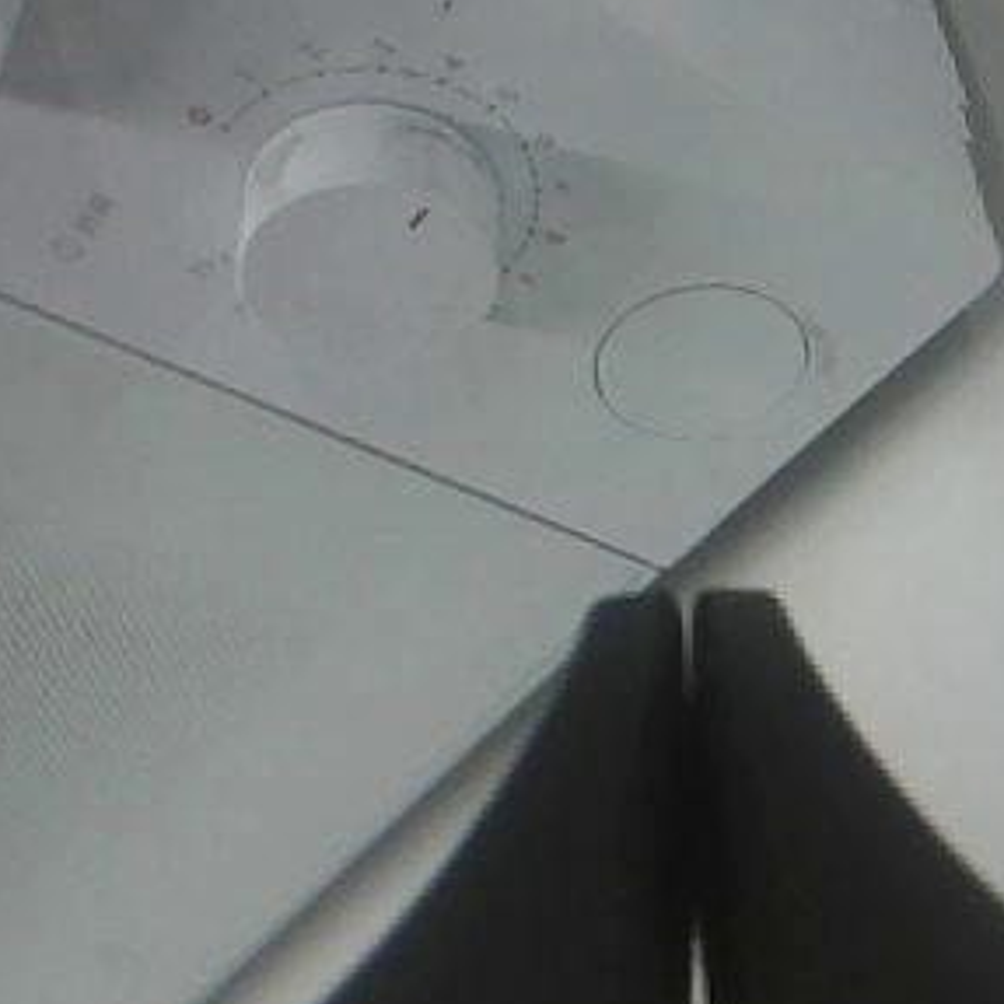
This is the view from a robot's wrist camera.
Estimate how far from the lens the round button is. In inches, please. Round it.
That's 11 in.
Does the width of the round button exceed 0.71 in? Yes or no?
yes
